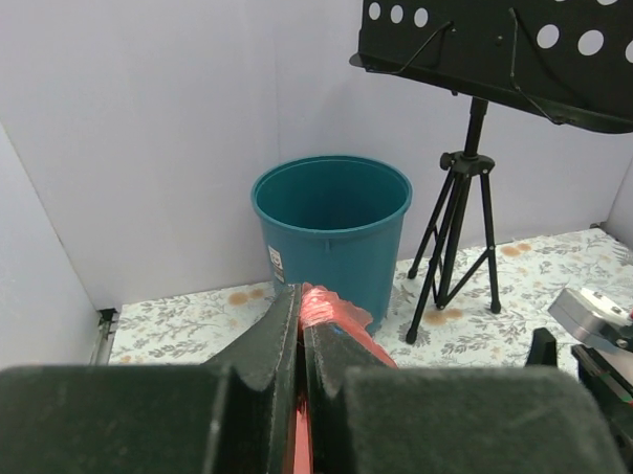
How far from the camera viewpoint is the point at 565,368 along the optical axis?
67.2cm

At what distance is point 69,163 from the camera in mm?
664

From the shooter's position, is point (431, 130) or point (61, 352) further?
point (431, 130)

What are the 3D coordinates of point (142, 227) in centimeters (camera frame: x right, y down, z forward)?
(-32.5, -1.8, 75.5)

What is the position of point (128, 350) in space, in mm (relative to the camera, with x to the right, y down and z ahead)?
(-345, 207, 735)

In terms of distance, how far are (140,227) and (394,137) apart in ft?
1.643

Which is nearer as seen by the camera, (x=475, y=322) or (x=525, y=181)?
(x=475, y=322)

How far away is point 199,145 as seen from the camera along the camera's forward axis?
2.293 feet

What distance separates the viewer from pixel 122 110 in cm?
64.1

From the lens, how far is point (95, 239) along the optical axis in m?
0.745

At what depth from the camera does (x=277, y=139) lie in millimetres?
725

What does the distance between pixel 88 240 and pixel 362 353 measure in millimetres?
786

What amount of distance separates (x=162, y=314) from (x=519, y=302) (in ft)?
2.294

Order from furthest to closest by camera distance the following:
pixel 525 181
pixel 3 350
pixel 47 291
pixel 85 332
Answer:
pixel 525 181 > pixel 85 332 > pixel 47 291 > pixel 3 350

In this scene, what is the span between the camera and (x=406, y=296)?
32.42 inches

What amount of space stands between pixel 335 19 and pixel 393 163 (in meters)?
0.281

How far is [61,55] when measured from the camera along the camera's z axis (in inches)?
22.95

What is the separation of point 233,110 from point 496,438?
2.312ft

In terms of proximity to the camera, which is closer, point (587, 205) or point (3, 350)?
point (3, 350)

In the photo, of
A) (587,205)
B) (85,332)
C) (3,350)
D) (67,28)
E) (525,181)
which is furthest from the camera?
(587,205)

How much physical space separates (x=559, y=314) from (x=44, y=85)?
71.1 centimetres

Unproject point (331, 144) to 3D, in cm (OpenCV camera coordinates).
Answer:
(2.7, -16.8, 75.4)

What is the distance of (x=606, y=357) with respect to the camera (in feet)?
1.013
